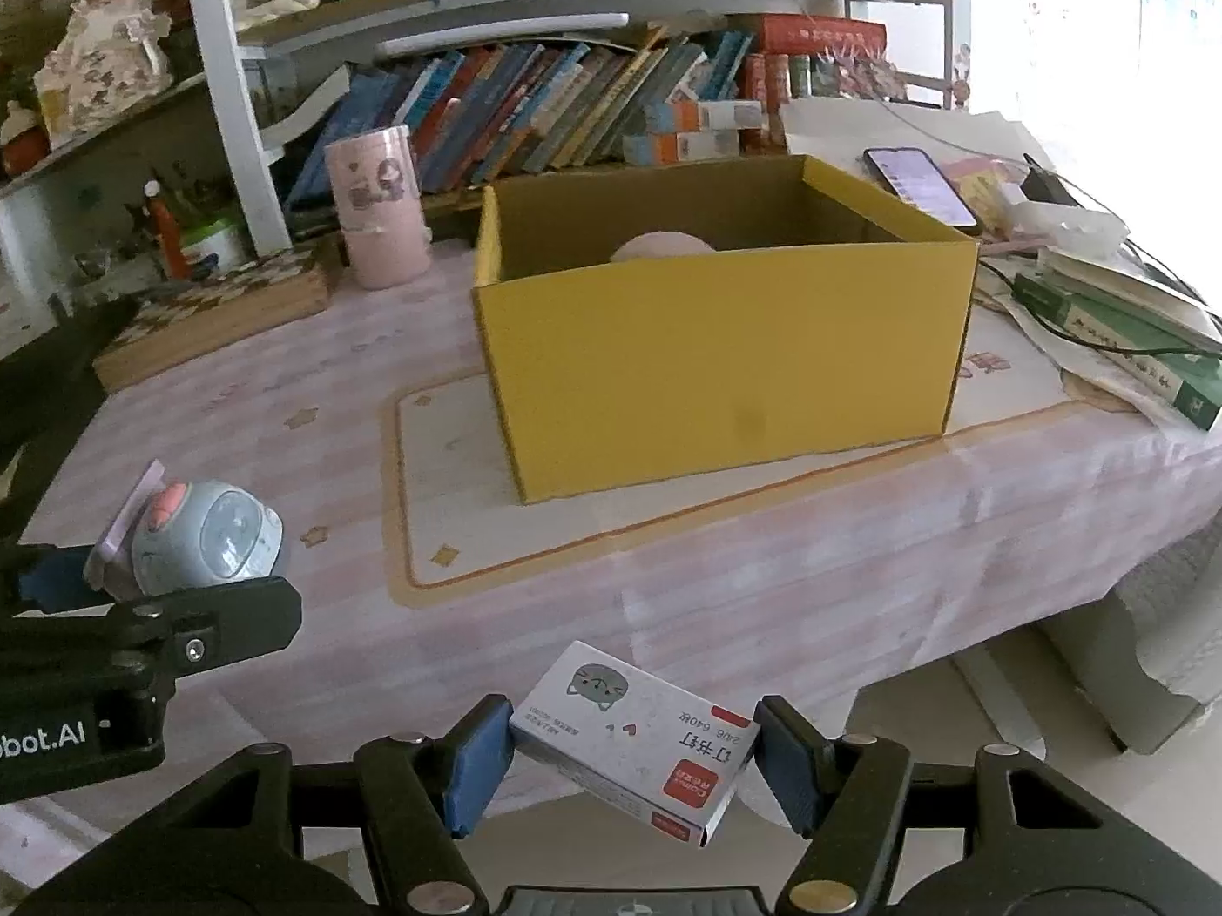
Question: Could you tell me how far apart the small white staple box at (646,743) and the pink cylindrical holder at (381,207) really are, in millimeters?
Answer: 589

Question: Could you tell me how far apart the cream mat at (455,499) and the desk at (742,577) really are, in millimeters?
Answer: 151

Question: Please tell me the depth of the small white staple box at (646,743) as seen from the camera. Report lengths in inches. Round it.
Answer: 5

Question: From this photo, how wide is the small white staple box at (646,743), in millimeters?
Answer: 29

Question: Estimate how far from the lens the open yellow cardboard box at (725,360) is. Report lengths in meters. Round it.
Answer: 0.28

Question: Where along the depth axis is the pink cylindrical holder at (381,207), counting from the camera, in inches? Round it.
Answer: 21

